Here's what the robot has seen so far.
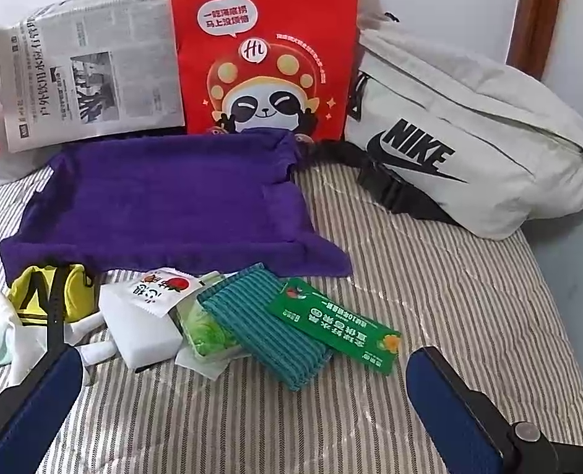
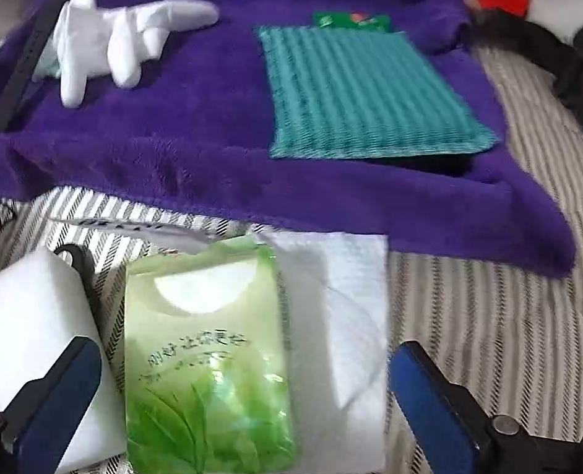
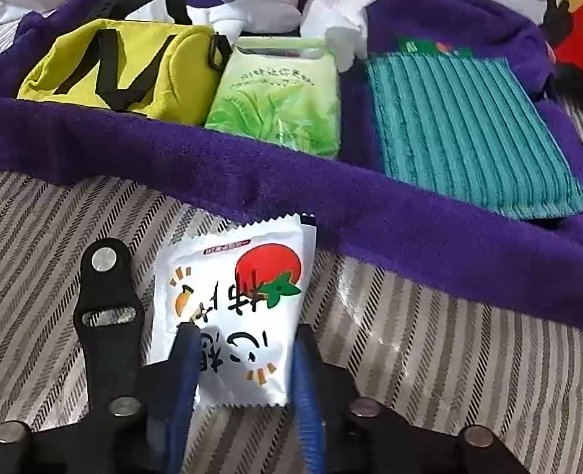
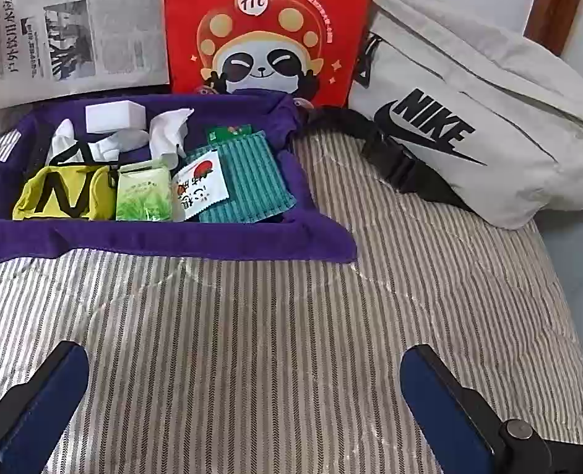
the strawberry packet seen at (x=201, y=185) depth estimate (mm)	349
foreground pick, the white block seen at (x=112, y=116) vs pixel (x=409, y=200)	white block seen at (x=112, y=116)
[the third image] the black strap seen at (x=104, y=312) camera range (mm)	127
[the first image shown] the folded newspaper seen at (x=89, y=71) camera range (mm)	432
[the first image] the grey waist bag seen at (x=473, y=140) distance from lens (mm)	398
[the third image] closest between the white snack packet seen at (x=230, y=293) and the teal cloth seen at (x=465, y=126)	white snack packet
